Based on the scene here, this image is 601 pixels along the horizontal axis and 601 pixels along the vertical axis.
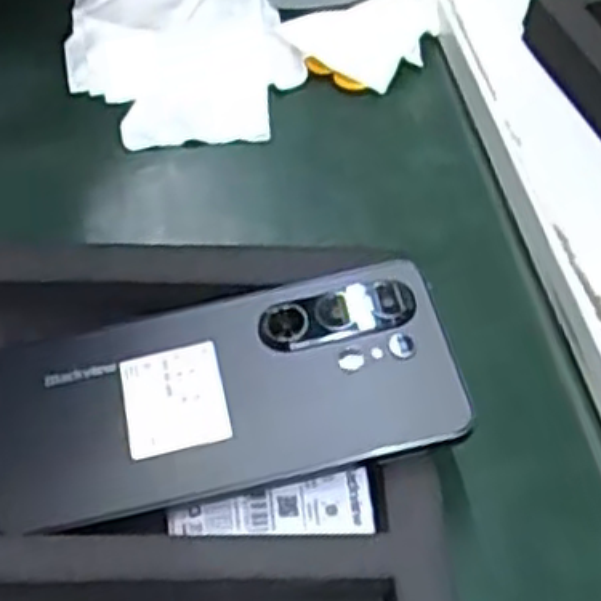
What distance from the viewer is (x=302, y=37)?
1.721 feet

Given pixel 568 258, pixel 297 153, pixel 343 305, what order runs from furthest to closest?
1. pixel 297 153
2. pixel 568 258
3. pixel 343 305

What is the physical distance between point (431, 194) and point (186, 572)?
0.702 ft

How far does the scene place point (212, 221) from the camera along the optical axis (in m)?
0.467

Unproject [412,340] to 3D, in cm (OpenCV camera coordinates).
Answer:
(4.2, 1.5, 38.1)

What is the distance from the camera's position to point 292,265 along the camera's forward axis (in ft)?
1.322

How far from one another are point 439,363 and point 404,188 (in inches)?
4.98

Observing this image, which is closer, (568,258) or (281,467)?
(281,467)

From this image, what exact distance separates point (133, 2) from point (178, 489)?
289 mm

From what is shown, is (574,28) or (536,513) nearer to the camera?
(536,513)

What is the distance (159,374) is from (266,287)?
0.054m

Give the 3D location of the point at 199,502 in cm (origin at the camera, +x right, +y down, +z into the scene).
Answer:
(-3.5, 6.9, 35.3)

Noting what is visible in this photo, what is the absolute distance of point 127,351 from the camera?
383 millimetres

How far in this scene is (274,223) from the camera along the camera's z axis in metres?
0.468

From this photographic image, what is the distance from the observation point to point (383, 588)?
0.341m

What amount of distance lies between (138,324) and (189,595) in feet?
0.339

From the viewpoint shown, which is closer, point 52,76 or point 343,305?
point 343,305

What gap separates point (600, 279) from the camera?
0.432m

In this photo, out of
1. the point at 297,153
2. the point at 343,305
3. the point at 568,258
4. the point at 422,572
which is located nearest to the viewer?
the point at 422,572

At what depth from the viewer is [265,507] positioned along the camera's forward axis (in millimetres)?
368

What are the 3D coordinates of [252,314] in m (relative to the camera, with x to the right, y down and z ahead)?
(-0.018, 0.005, 0.390)

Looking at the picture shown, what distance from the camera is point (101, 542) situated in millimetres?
339

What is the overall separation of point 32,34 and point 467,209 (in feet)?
0.794
